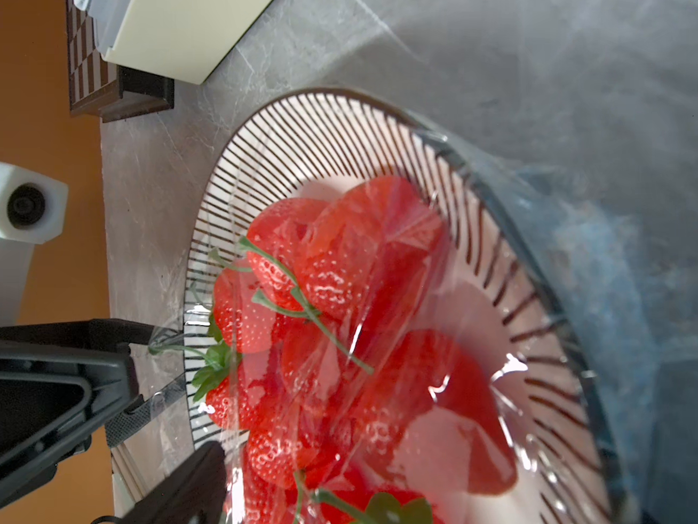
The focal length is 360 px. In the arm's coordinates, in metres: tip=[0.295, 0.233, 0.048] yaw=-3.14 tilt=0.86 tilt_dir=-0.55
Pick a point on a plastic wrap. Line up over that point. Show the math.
Plastic wrap: pixel (408, 280)
Spot straight below the gripper: (465, 412)
Error right in the image ~ 0.002 m
Error up in the image ~ 0.045 m
Image right, in the arm's axes = (cos(yaw), sin(yaw)) = (cos(-3.14), sin(-3.14)) = (-1.000, -0.002)
Image up, in the arm's axes = (-sin(yaw), cos(yaw)) = (0.002, -1.000)
Move = error right * image right + error up * image up = 0.002 * (-1.000, -0.002) + 0.045 * (0.002, -1.000) = (-0.002, -0.045) m
Goal = tip + move = (0.295, 0.233) + (-0.002, -0.045) = (0.293, 0.188) m
Distance to move = sqrt((-0.002)**2 + (-0.045)**2) = 0.045 m
Lined up before the move (within 0.02 m)? 0.045 >= 0.02, so no
